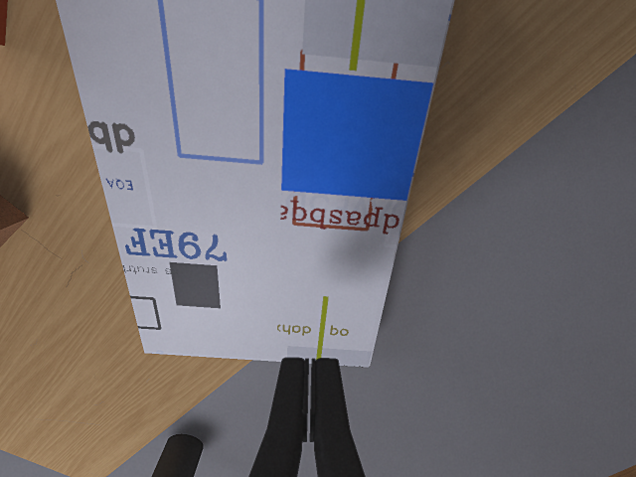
three-part end effector move to the cylinder at (179, 457):
Left by 0.105 meters, down by 0.155 meters and forward by 0.040 meters.
lateral correction for the book at (256, 162):
Left.
the point at (577, 384) in-plane gripper correction:
Right by 0.192 meters and down by 0.091 meters.
claw tip to the point at (568, 0) distance:
0.178 meters.
the book at (256, 162) axial distance ahead of gripper:
0.044 meters.
jaw tips to the point at (577, 384) forward along the tool axis:
0.057 meters.
